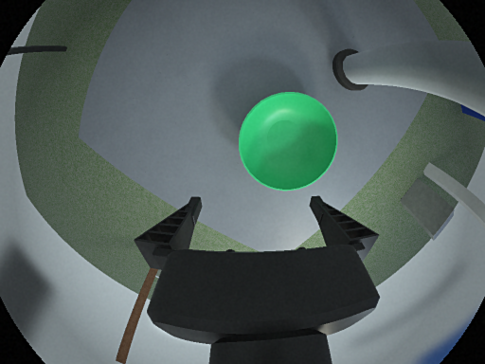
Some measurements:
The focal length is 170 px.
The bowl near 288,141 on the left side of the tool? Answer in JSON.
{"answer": false}
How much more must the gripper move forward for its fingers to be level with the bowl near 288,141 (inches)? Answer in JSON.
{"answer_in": 7.9}
